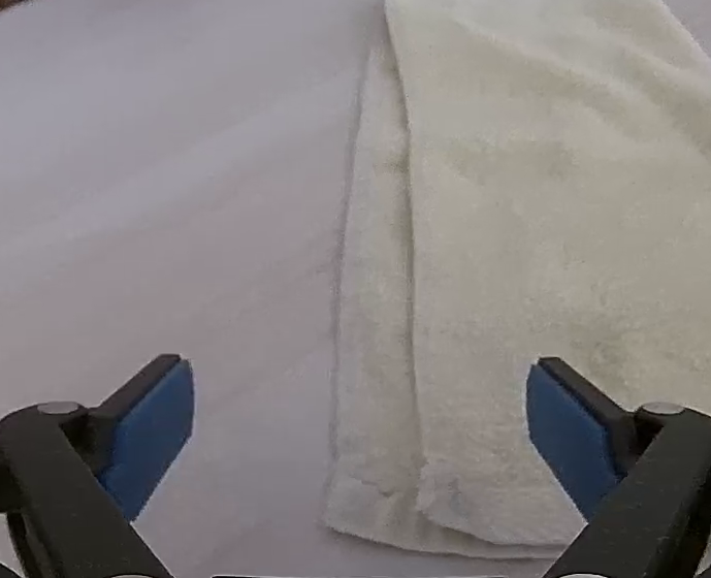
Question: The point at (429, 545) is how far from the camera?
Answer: 16.7 cm

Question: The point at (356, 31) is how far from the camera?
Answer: 33.1 cm

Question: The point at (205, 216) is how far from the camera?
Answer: 24.4 cm

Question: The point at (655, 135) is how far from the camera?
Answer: 27.0 cm

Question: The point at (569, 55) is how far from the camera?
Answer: 29.9 cm

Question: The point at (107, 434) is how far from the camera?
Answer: 11.1 cm

